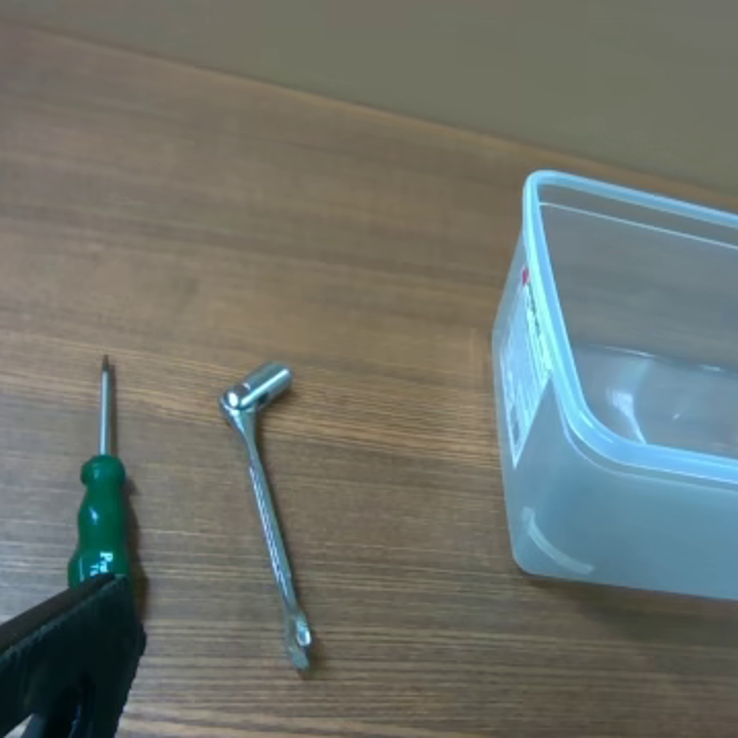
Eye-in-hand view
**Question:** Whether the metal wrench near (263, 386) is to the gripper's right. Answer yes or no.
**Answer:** No

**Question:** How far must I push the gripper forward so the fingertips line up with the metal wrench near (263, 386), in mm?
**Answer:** 197 mm

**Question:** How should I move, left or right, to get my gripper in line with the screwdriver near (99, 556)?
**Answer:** Left

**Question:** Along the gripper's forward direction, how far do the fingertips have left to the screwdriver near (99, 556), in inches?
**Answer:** 3.9 in

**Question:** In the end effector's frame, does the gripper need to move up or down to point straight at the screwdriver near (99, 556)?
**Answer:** Down

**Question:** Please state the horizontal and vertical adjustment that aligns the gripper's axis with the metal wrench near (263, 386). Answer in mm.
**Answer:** Left by 88 mm; down by 67 mm

